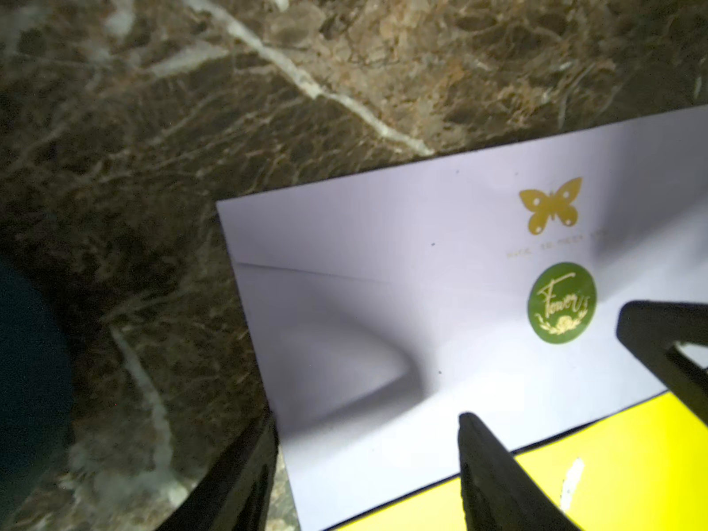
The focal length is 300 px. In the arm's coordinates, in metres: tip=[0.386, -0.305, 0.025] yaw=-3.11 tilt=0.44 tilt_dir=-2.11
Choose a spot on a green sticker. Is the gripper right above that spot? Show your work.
Green sticker: at (561, 304)
Where the gripper would land: (355, 412)
Gap right in the picture ≈ 0.083 m
Gap up in the picture ≈ 0.031 m
Picture right, in the arm's axes = (cos(yaw), sin(yaw)) = (cos(-3.11), sin(-3.11)) = (-1.000, -0.032)
Picture up, in the arm's axes = (-sin(yaw), cos(yaw)) = (0.032, -1.000)
Move = gap right × picture right + gap up × picture up = 0.083 × (-1.000, -0.032) + 0.031 × (0.032, -1.000) = (-0.082, -0.034) m
Goal = tip + move = (0.386, -0.305) + (-0.082, -0.034) = (0.304, -0.339) m
Length of the move = √((-0.082)² + (-0.034)²) = 0.089 m
Lined up (within 0.02 m)? 0.089 ≥ 0.02, so no
